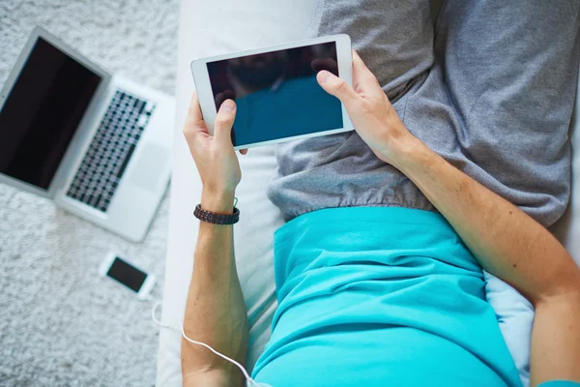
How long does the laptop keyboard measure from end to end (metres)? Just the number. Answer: 0.25
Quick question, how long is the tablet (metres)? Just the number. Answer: 0.22
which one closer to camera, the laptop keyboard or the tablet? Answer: tablet
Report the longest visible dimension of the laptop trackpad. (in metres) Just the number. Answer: 0.10
